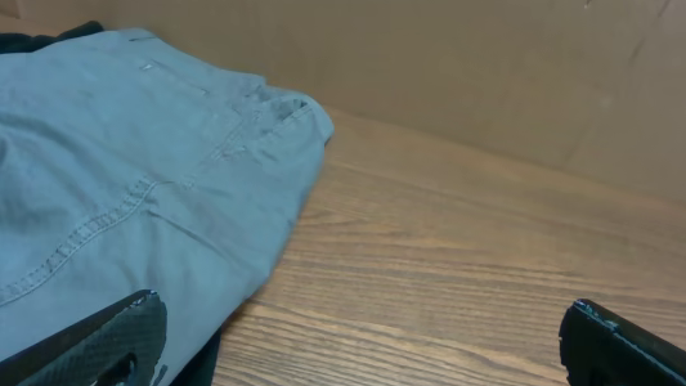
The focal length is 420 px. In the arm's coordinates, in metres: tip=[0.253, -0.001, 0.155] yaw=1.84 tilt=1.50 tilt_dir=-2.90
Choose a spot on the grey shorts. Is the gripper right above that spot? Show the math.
Grey shorts: pixel (108, 179)
Where the gripper would land: below the picture
Error right in the picture ≈ -0.137 m
Error up in the picture ≈ 0.158 m
Picture right, in the arm's axes = (cos(yaw), sin(yaw)) = (cos(1.84), sin(1.84)) = (-0.266, 0.964)
Picture up, in the arm's axes = (-sin(yaw), cos(yaw)) = (-0.964, -0.266)
Move = error right × picture right + error up × picture up = -0.137 × (-0.266, 0.964) + 0.158 × (-0.964, -0.266) = (-0.116, -0.174) m
Goal = tip + move = (0.253, -0.001) + (-0.116, -0.174) = (0.137, -0.175) m
Distance to move = √((-0.116)² + (-0.174)²) = 0.209 m
Lined up (within 0.02 m)? 0.209 ≥ 0.02, so no
